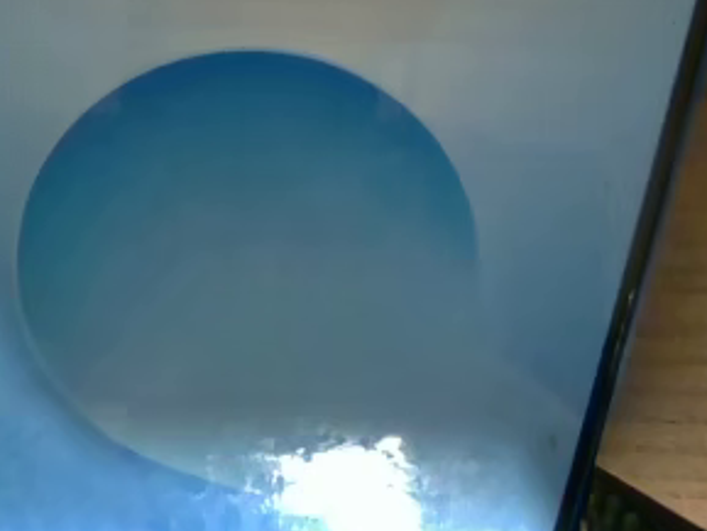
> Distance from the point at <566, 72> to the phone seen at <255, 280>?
3.4 cm
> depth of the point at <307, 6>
6.7 cm
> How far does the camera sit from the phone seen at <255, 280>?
7.6 cm
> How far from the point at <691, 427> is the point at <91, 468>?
6.9 cm
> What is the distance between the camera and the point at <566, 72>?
7.3 cm
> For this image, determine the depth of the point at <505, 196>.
7.7 cm
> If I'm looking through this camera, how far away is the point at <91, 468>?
8.2 cm
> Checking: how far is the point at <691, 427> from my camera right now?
10.0 cm
